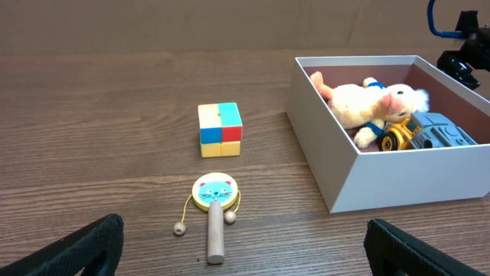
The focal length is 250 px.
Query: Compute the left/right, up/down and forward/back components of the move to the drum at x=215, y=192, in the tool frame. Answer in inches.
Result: left by 1.2 / down by 3.8 / forward by 5.7
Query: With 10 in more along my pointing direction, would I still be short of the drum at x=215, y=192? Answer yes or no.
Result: no
